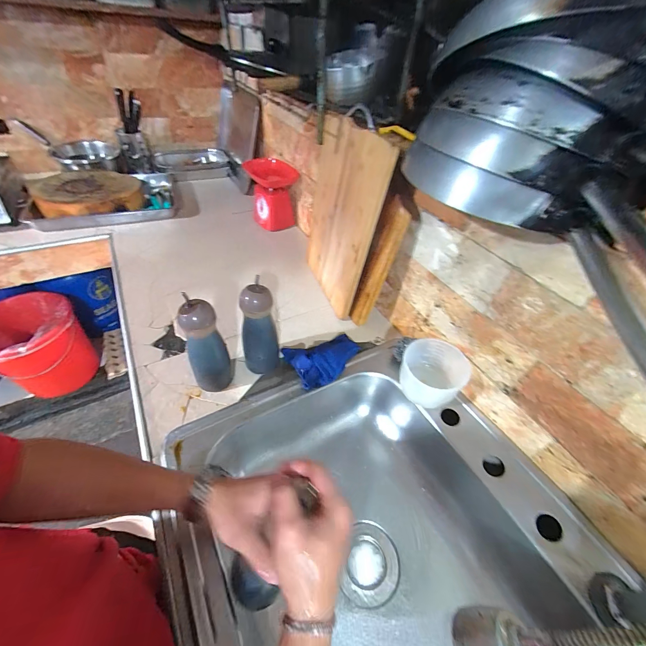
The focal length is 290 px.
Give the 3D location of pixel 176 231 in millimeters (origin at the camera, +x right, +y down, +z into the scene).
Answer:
(-517, -321, 1030)

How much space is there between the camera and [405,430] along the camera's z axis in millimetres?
669

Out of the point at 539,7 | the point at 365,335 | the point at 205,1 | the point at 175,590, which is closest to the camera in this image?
the point at 539,7

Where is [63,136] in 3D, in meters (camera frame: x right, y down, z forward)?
(-1.019, -0.732, 1.149)

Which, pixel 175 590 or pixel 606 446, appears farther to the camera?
pixel 606 446

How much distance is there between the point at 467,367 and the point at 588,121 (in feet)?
1.314

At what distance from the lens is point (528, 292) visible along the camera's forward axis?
0.430 meters

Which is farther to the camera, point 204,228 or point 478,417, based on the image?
point 204,228

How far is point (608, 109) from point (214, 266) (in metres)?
0.883

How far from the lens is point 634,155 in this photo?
0.284 metres

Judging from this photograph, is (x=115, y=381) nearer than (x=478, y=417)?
No

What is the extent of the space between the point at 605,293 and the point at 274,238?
88.8 cm

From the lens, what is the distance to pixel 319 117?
725 millimetres

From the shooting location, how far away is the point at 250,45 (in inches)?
42.32

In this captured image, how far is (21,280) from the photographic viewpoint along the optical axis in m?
0.879

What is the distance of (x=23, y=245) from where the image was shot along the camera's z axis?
87.2 centimetres

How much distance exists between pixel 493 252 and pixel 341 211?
0.376m

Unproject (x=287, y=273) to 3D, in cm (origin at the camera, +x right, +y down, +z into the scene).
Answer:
(-10.7, -14.8, 87.8)

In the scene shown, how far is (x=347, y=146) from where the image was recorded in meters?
0.625

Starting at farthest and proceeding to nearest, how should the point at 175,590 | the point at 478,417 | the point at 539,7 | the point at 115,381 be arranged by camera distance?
1. the point at 115,381
2. the point at 478,417
3. the point at 175,590
4. the point at 539,7

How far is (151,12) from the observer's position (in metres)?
1.005

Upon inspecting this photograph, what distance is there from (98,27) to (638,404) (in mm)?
1811

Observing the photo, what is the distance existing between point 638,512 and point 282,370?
57.7cm
